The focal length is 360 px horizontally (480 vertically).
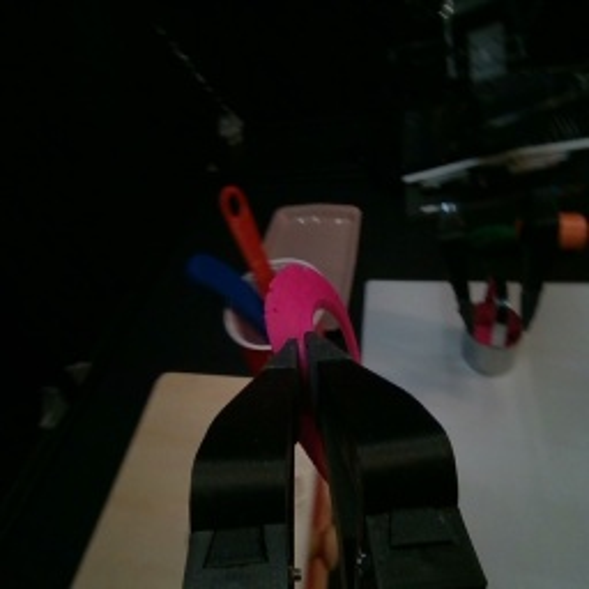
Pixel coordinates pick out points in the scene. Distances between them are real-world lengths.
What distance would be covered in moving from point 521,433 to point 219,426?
0.359 metres

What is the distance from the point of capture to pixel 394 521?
0.230ft

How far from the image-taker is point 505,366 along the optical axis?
374 millimetres

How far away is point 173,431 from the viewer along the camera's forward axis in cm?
31.4

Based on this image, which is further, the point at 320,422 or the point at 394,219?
the point at 394,219

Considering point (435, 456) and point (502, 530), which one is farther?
point (502, 530)

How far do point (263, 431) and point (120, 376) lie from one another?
51.4cm

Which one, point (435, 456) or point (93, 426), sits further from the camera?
point (93, 426)

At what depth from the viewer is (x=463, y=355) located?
0.399 metres

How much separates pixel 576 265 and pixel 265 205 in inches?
18.97

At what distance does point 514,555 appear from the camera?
0.287 m

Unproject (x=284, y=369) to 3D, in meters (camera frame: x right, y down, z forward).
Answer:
(-0.003, 0.017, 0.112)

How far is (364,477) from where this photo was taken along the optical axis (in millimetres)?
71

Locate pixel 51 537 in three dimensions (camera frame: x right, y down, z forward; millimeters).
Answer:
(-277, 207, 405)

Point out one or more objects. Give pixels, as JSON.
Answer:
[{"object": "dough ring", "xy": [300, 309]}]

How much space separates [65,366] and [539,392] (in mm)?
594

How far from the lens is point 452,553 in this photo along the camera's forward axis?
0.214 ft

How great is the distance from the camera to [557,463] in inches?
12.67
